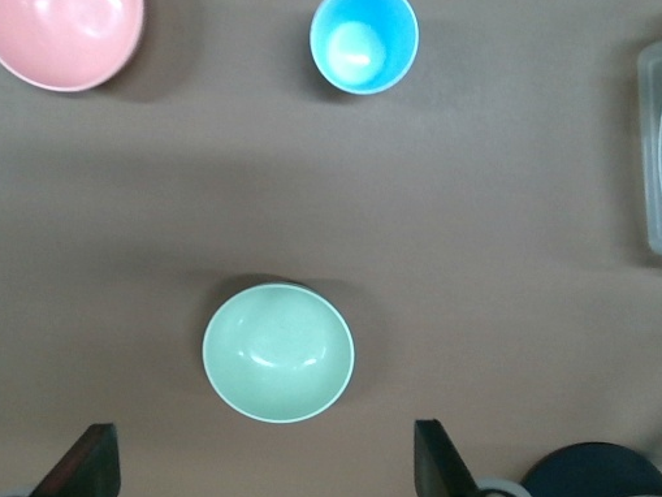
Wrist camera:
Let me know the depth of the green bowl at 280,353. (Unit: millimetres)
499 millimetres
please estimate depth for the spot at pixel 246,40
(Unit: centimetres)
43.4 centimetres
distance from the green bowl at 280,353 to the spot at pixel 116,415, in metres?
0.192 metres
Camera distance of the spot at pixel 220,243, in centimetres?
47.7 centimetres
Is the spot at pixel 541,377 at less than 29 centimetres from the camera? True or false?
false
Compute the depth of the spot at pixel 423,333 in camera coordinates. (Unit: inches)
19.8 inches
